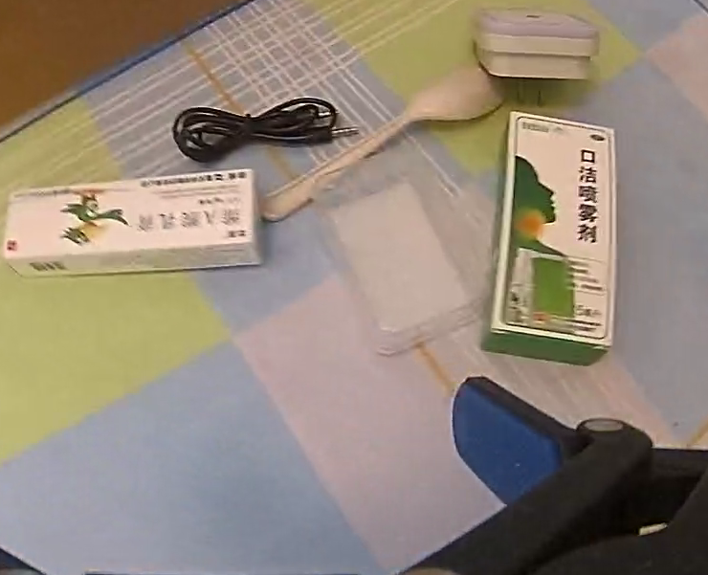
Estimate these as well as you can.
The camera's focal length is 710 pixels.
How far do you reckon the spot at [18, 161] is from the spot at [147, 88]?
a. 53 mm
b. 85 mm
b
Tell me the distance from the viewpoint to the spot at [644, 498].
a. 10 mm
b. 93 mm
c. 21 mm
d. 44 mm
b
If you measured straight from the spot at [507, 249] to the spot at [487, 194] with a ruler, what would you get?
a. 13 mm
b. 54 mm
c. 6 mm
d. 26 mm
b
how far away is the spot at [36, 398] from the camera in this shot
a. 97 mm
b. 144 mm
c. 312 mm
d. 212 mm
c
